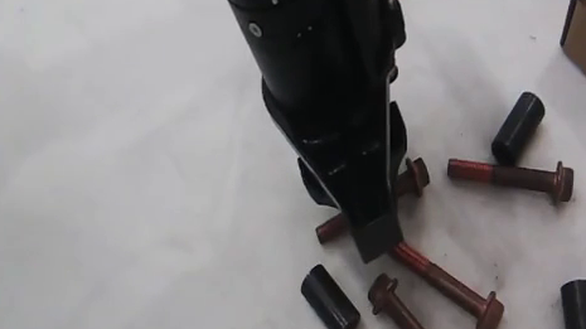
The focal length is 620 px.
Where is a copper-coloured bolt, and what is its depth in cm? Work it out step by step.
Position in the image: (556, 184)
Edges: (462, 179), (572, 183)
Span in the image = √((572 - 462)² + (183 - 179)²) = 110 px
Actual span ≈ 5.4 cm
Depth = focal length · actual span / span in the image = 620 · 5.4 / 110 = 30.4 cm
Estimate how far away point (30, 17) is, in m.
0.395
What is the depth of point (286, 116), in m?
0.244
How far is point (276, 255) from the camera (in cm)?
32.8
